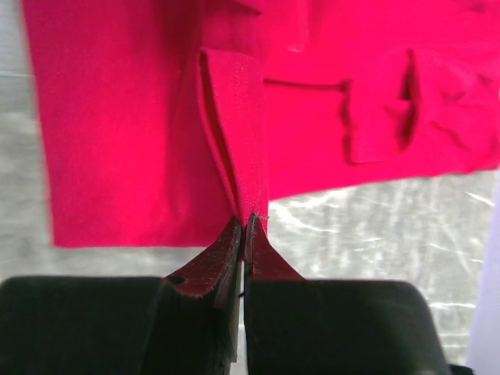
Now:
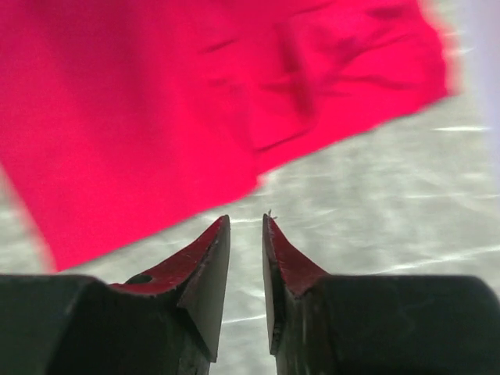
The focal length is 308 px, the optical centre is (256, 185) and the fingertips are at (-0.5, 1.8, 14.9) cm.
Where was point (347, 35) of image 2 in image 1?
[465, 89]
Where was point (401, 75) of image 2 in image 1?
[471, 138]
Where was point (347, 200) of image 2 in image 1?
[390, 233]
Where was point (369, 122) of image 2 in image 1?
[434, 169]
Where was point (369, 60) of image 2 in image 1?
[457, 116]
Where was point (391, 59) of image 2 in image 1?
[470, 122]
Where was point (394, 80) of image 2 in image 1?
[465, 141]
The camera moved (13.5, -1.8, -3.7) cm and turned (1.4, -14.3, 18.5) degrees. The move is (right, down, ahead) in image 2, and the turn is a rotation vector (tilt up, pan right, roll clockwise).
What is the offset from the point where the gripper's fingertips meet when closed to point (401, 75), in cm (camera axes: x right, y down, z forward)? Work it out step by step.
In image 1: (471, 138)
Lens distortion: small
Corrected for the turn = (471, 138) rotated by (-1.4, 14.3, -18.5) degrees = (575, 40)
Shift in x = 575 - 401 = 174 px
Pixels from centre = 575 - 256 = 319 px
Depth = (focal length * move right - pixels from centre * move ahead) / shift = (308 * 13.5 - 319 * (-3.7)) / 174 = (4158 - (-1180.3)) / 174 = 5338.3 / 174 = 30.7 cm
Right of the camera: about 14.6 cm
Down from the camera: about -11.1 cm
From the fingertips = (right, down, depth) - fingertips = (14.6, -11.1, 30.7) - (-0.5, 1.8, 14.9) = (15.1, -12.9, 15.8) cm
Would the fingertips close on that exact spot? no
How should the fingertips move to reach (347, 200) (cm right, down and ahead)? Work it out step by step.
In image 1: (390, 233)
Lens distortion: small
Corrected for the turn = (390, 233) rotated by (-1.4, 14.3, -18.5) degrees = (506, 183)
Shift in x = 506 - 347 = 159 px
Pixels from centre = 506 - 256 = 250 px
Depth = (focal length * move right - pixels from centre * move ahead) / shift = (308 * 13.5 - 250 * (-3.7)) / 159 = (4158 - (-925)) / 159 = 5083 / 159 = 32.0 cm
Right of the camera = (x - centre x) * depth / focal length = (347 - 256) * 32.0 / 308 = 9.5 cm
Down from the camera = (y - centre y) * depth / focal length = (200 - 185) * 32.0 / 308 = 1.6 cm
From the fingertips = (right, down, depth) - fingertips = (9.5, 1.6, 32.0) - (-0.5, 1.8, 14.9) = (10.0, -0.2, 17.1) cm
Would the fingertips close on that exact spot? no
